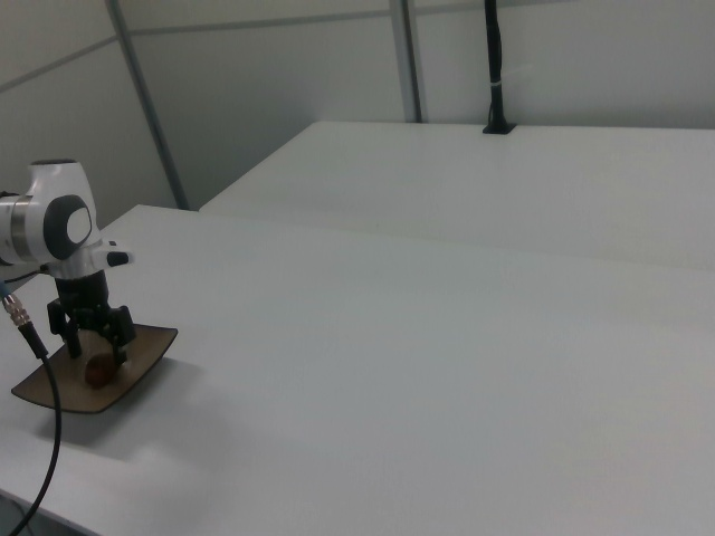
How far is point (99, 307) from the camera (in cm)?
110.0
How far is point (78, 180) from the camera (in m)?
1.019
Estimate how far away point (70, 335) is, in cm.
115.5
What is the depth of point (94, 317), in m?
1.109
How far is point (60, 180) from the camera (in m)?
0.988
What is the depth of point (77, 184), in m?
1.016
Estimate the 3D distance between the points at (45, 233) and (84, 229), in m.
0.072
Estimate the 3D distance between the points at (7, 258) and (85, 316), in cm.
19.4
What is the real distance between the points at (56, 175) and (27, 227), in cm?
10.0
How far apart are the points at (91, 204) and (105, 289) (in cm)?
14.6
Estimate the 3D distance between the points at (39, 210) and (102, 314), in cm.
23.2
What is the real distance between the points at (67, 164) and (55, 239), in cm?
13.2
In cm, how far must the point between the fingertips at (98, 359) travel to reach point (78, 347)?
4.6
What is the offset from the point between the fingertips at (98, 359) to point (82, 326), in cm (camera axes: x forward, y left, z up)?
-3.4, 1.5, 5.8
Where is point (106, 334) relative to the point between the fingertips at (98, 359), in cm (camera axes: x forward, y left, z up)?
-5.1, -3.2, 4.7
